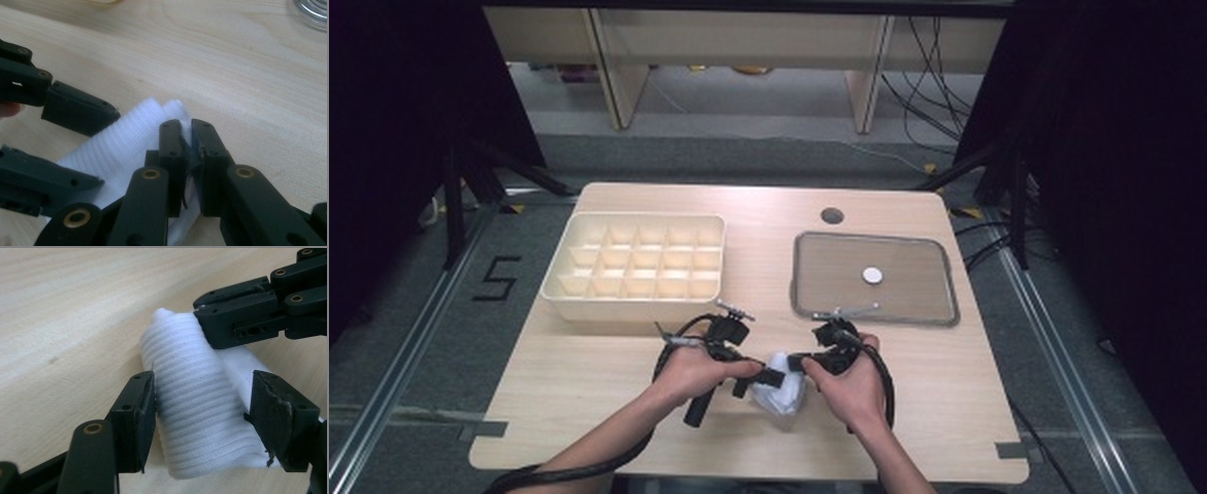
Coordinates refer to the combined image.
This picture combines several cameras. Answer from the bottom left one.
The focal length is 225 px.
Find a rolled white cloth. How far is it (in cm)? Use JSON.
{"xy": [199, 407], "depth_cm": 10.2}
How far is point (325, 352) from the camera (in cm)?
25.9
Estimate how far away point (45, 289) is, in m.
0.114
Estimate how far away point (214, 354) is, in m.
0.112
